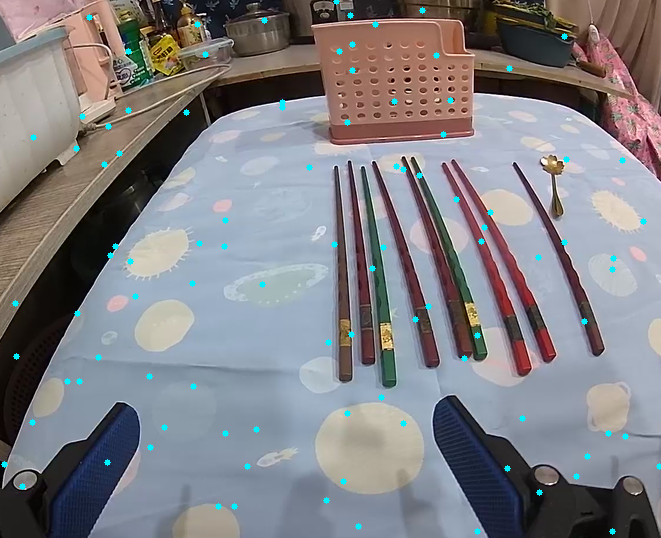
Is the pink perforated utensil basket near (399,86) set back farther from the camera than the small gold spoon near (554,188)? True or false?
True.
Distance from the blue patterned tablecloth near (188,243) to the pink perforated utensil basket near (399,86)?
About 0.289 m.
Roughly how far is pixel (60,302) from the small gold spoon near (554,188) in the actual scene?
About 0.815 m.
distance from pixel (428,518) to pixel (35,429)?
About 0.257 m.
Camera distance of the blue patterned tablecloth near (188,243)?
About 0.302 m.
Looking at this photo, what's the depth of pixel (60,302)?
About 0.562 m.
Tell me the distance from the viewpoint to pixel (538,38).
About 0.669 m.
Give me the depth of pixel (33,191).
About 0.320 m.
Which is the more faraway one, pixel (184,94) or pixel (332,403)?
Pixel (184,94).
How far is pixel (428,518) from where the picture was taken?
About 0.134 m.
